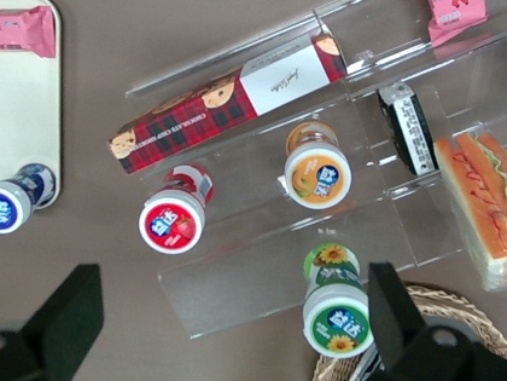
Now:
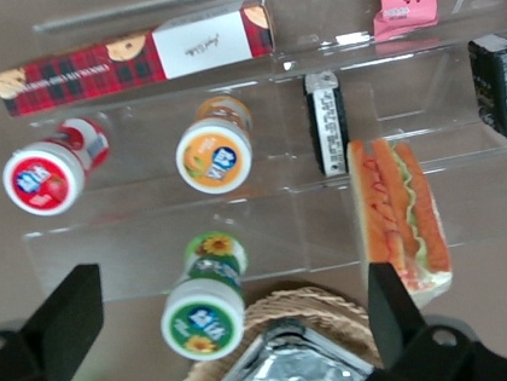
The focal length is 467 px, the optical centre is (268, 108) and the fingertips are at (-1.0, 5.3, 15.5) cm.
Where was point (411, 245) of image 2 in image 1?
out of view
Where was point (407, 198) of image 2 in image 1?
[502, 181]
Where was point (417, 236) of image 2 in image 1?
out of view
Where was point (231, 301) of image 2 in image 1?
[362, 300]
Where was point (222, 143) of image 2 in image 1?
[324, 162]
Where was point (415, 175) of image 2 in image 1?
[504, 159]
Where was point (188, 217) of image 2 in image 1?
[298, 234]
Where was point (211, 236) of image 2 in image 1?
[324, 248]
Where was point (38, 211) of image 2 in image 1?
[172, 250]
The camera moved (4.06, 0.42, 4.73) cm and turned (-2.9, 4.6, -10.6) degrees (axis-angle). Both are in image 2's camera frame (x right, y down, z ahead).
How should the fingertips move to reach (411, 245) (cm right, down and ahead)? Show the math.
Same point in image 1: out of view, so can't triangulate
Depth by eye ~ 28.2 cm
Right of the camera = (x - centre x) * depth / focal length = (411 - 268) * 28.2 / 467 = 8.6 cm
Down from the camera = (y - centre y) * depth / focal length = (245 - 108) * 28.2 / 467 = 8.3 cm
Offset = (right, down, depth) - fingertips = (8.6, 8.3, 28.2) - (-1.0, 5.3, 15.5) = (9.6, 3.0, 12.7) cm
Would the fingertips close on that exact spot? no
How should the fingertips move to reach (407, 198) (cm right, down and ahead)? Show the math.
Same point in image 1: (502, 181)
Lens distortion: small
With the camera's turn undone = (502, 181) rotated by (2.9, -4.6, 10.6) degrees = (441, 192)
Parallax in x = 441 - 407 = 34 px
Pixels from centre = 441 - 268 = 173 px
Depth = (focal length * move right - pixels from centre * move ahead) / parallax = (467 * 4.06 - 173 * 4.73) / 34 = (1896.02 - 818.29) / 34 = 1077.73 / 34 = 31.7 cm
Right of the camera = (x - centre x) * depth / focal length = (407 - 268) * 31.7 / 467 = 9.4 cm
Down from the camera = (y - centre y) * depth / focal length = (198 - 108) * 31.7 / 467 = 6.1 cm
Offset = (right, down, depth) - fingertips = (9.4, 6.1, 31.7) - (-1.0, 5.3, 15.5) = (10.4, 0.8, 16.2) cm
Would the fingertips close on that exact spot? no
